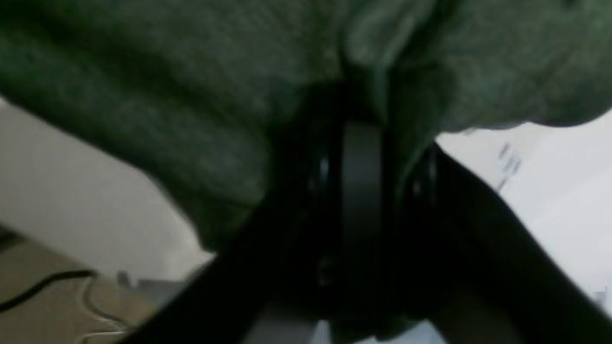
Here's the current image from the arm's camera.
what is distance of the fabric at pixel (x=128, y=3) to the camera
5.6 in

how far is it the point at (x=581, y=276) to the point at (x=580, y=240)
0.6 in

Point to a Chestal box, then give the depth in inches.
I can't see the Chestal box here.

